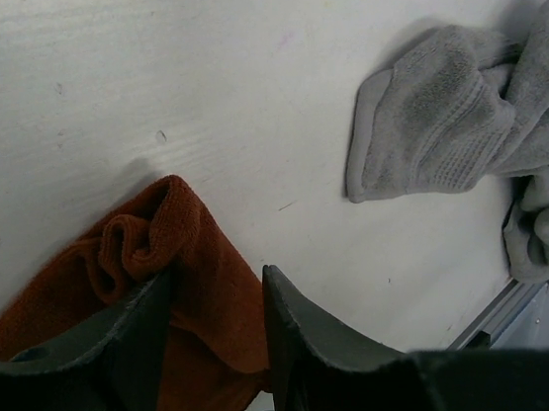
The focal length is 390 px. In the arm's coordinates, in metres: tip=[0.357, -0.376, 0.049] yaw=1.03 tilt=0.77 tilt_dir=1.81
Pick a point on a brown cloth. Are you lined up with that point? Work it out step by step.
Brown cloth: pixel (216, 356)
Spot straight below the gripper: (204, 259)
Offset right in the picture ~ 0.014 m
Offset up in the picture ~ -0.065 m
Picture right, in the arm's axes = (cos(yaw), sin(yaw)) = (cos(1.03), sin(1.03)) = (0.515, 0.857)
Picture up, in the arm's axes = (-sin(yaw), cos(yaw)) = (-0.857, 0.515)
Move = offset right * picture right + offset up * picture up = 0.014 * (0.515, 0.857) + (-0.065) * (-0.857, 0.515) = (0.063, -0.021) m
New position = tip + move = (0.357, -0.376) + (0.063, -0.021) = (0.420, -0.397) m
Distance to move = sqrt(0.063**2 + (-0.021)**2) = 0.066 m
Lined up (within 0.02 m)? 0.066 >= 0.02, so no
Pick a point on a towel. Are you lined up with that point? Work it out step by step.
Towel: pixel (457, 114)
Spot straight below the gripper: (204, 259)
Offset right in the picture ~ 0.169 m
Offset up in the picture ~ 0.050 m
Picture right, in the arm's axes = (cos(yaw), sin(yaw)) = (cos(1.03), sin(1.03)) = (0.515, 0.857)
Picture up, in the arm's axes = (-sin(yaw), cos(yaw)) = (-0.857, 0.515)
Move = offset right * picture right + offset up * picture up = 0.169 * (0.515, 0.857) + 0.050 * (-0.857, 0.515) = (0.044, 0.171) m
New position = tip + move = (0.357, -0.376) + (0.044, 0.171) = (0.401, -0.205) m
Distance to move = sqrt(0.044**2 + 0.171**2) = 0.177 m
Lined up (within 0.02 m)? 0.177 >= 0.02, so no
